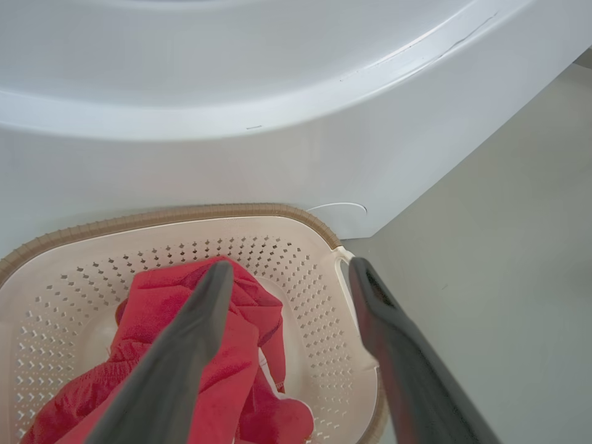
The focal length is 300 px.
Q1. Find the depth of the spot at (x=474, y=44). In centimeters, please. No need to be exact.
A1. ~16 centimeters.

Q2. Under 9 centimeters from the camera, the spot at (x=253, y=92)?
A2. No.

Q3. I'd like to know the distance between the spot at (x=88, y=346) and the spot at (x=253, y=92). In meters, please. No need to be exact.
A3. ~0.27 meters.

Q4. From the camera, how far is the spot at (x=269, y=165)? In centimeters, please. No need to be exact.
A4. ~22 centimeters.

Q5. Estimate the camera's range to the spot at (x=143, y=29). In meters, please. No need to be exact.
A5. ~0.13 meters.

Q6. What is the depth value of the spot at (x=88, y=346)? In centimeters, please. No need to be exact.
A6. ~28 centimeters.

